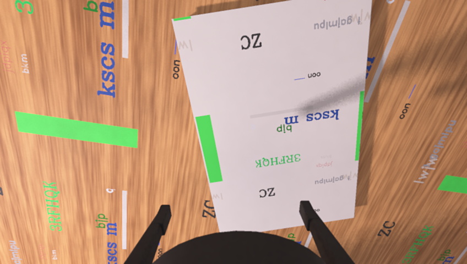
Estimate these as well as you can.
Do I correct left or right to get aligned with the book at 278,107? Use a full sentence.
With respect to the fingers, the book at 278,107 is located on the right.
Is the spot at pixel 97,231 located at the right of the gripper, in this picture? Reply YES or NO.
NO
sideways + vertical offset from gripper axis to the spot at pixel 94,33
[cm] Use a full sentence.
To aim the arm at the spot at pixel 94,33, jog it 12cm to the left and 11cm up.
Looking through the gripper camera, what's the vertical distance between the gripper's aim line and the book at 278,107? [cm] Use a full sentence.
Seen from the wrist camera, the book at 278,107 sits off the gripper axis vertically, at 5cm up.
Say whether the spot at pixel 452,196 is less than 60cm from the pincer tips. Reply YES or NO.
YES
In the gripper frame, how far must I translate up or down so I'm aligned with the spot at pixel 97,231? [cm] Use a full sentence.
To line the gripper up with the spot at pixel 97,231 in its own frame, it must move 11cm down.
